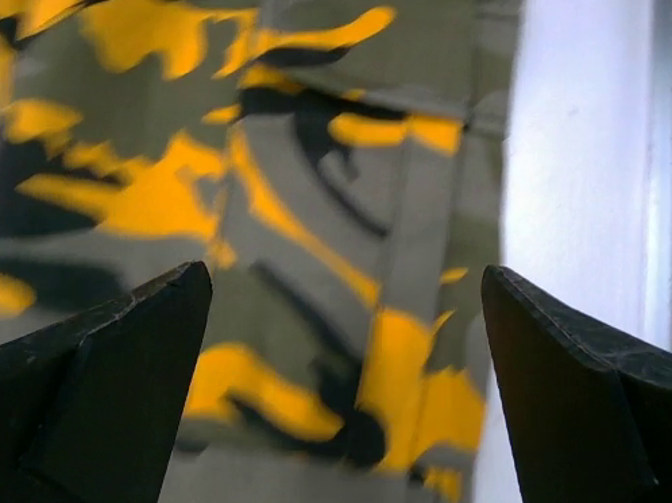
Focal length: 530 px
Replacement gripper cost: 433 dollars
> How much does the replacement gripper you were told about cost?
433 dollars
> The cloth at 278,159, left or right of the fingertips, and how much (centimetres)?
3.3 centimetres left
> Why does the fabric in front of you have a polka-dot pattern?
It doesn't; the pattern is camouflage.
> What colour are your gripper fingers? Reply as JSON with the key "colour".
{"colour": "black"}
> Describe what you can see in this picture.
Two black gripper fingers point towards a camouflage-patterned fabric in yellow, grey, olive and black, lying on a pale surface.
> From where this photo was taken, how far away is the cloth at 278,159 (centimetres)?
23.6 centimetres
